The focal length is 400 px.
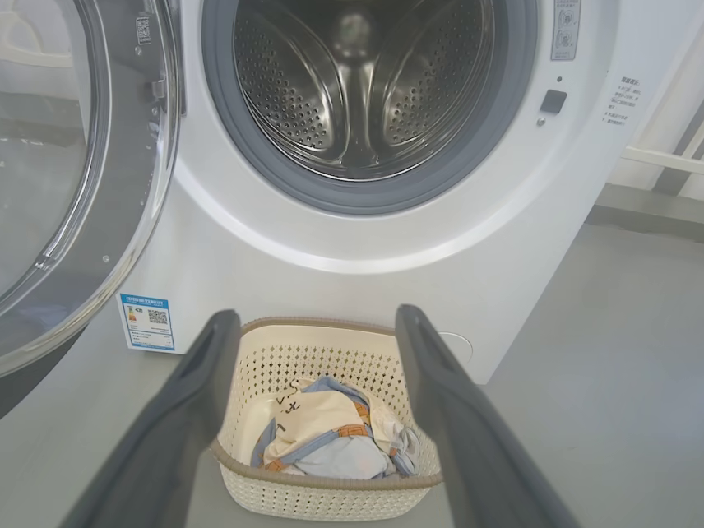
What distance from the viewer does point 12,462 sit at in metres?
0.459

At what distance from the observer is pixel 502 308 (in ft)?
1.842

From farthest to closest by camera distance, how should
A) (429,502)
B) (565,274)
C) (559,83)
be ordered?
(565,274), (429,502), (559,83)

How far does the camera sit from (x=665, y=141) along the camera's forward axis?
132.7 centimetres

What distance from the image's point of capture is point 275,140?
43.9 centimetres

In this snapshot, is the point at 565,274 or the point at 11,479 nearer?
the point at 11,479

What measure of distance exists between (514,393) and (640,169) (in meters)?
1.167

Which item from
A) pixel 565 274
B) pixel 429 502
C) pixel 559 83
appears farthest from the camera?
pixel 565 274

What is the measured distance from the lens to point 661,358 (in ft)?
2.705

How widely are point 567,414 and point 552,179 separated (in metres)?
0.416

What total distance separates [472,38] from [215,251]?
1.182ft

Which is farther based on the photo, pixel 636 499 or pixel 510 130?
pixel 636 499

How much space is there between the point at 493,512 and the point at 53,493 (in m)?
0.572

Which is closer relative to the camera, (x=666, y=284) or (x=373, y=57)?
(x=373, y=57)

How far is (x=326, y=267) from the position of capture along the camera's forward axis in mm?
513

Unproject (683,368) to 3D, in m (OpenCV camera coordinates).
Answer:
(0.639, 0.201, 0.817)

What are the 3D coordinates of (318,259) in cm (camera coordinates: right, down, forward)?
(-4.3, -0.5, 51.4)

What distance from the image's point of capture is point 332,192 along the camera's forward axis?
0.469m

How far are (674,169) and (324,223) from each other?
1.479 metres

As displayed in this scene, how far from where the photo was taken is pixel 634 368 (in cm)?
78.9

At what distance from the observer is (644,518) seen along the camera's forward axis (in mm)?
554

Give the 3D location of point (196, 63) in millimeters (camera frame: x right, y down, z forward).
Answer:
(-147, -188, 366)

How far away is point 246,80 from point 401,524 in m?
0.526
